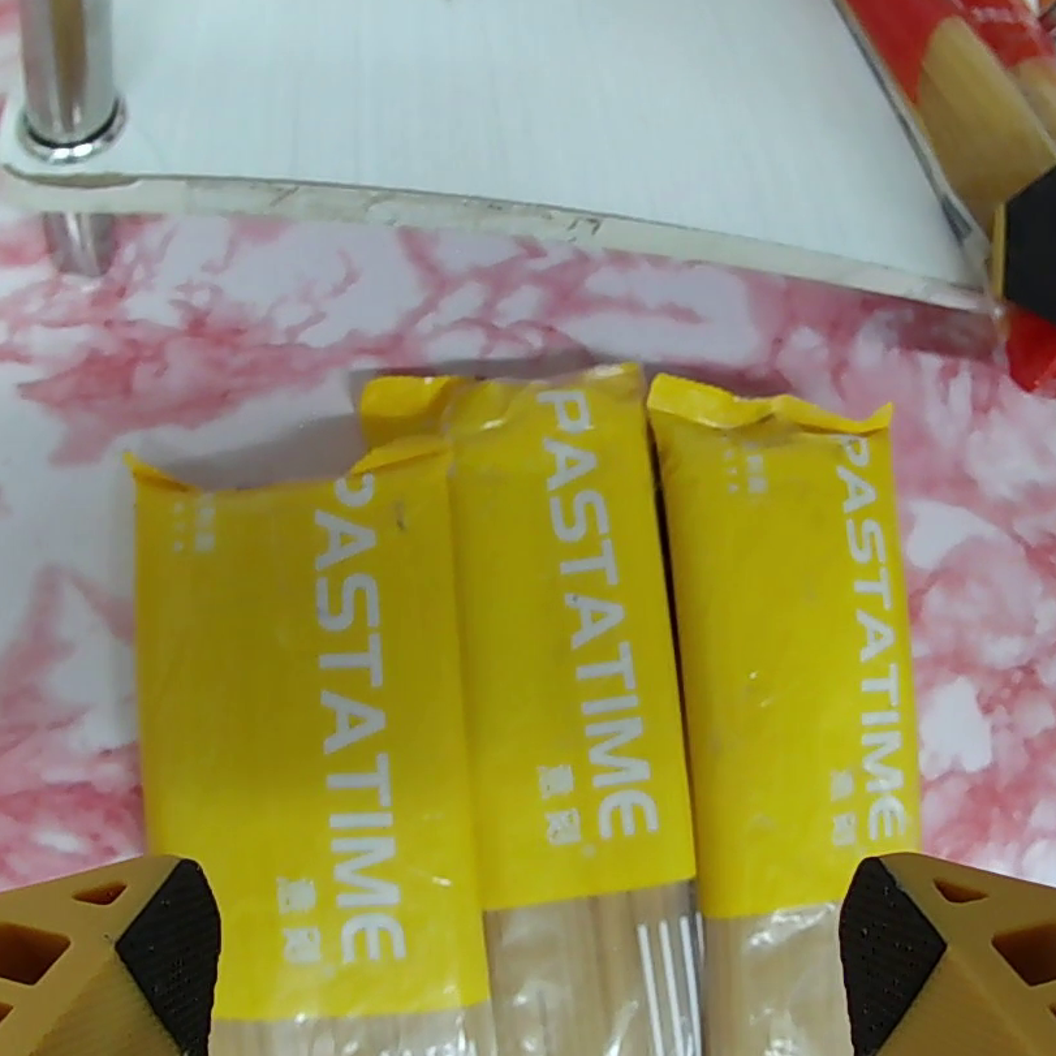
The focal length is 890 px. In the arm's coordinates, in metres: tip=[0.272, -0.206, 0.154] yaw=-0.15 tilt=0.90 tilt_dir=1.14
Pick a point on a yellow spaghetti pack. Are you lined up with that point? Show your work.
Yellow spaghetti pack: pixel (789, 599)
Spot straight below the gripper: (315, 843)
Offset right in the picture ≈ 0.126 m
Offset up in the picture ≈ 0.065 m
Picture right, in the arm's axes = (cos(yaw), sin(yaw)) = (cos(-0.15), sin(-0.15)) = (0.989, -0.149)
Picture up, in the arm's axes = (-sin(yaw), cos(yaw)) = (0.149, 0.989)
Move = offset right × picture right + offset up × picture up = 0.126 × (0.989, -0.149) + 0.065 × (0.149, 0.989) = (0.134, 0.046) m
Goal = tip + move = (0.272, -0.206) + (0.134, 0.046) = (0.406, -0.160) m
Length of the move = √(0.134² + 0.046²) = 0.142 m
Lined up (within 0.02 m)? 0.142 ≥ 0.02, so no
